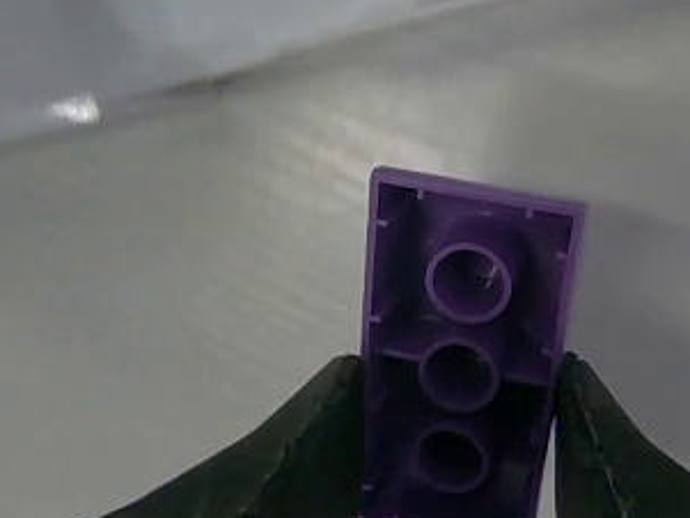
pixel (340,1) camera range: 176 mm
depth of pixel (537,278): 135 mm
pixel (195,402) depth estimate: 217 mm
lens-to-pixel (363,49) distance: 179 mm
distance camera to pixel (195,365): 214 mm
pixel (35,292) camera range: 221 mm
